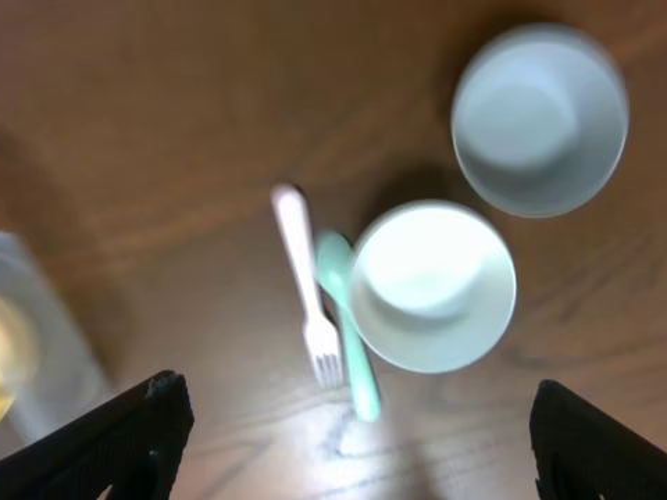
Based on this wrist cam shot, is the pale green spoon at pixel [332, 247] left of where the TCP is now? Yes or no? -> yes
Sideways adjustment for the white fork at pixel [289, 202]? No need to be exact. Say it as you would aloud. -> five centimetres left
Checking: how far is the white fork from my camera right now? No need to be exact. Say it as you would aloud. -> thirty-six centimetres
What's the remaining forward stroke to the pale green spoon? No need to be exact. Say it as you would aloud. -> twenty-six centimetres
